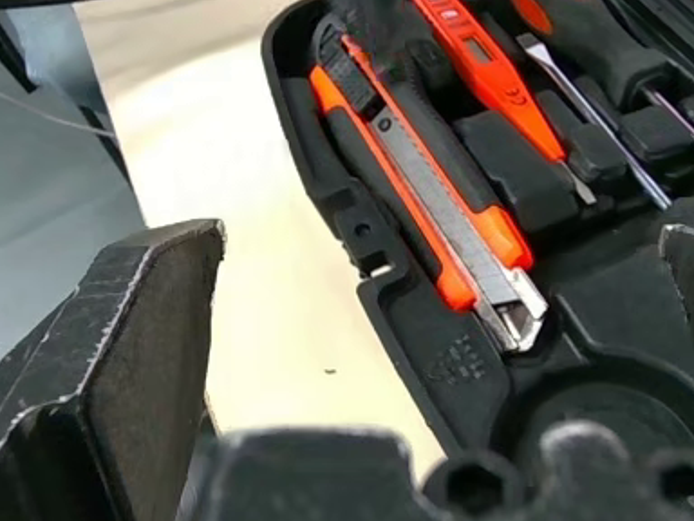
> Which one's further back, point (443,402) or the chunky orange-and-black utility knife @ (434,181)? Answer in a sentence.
Given point (443,402) and the chunky orange-and-black utility knife @ (434,181), the farther one from the lens is the chunky orange-and-black utility knife @ (434,181).
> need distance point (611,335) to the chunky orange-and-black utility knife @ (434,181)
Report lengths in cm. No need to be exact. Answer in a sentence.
In the real scene, point (611,335) and the chunky orange-and-black utility knife @ (434,181) are separated by 7 cm, point to point.
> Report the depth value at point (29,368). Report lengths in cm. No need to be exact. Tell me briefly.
In camera coordinates, point (29,368) has a depth of 6 cm.
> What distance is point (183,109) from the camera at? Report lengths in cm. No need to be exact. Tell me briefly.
The camera is separated from point (183,109) by 30 cm.
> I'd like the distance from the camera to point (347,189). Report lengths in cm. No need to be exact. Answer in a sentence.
In this image, the depth of point (347,189) is roughly 23 cm.
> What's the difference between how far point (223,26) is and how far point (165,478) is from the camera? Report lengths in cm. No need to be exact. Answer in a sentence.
Along the optical axis, point (223,26) lies beyond point (165,478) by 26 cm.
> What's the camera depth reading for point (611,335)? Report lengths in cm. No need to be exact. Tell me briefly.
The camera sees point (611,335) at a depth of 19 cm.
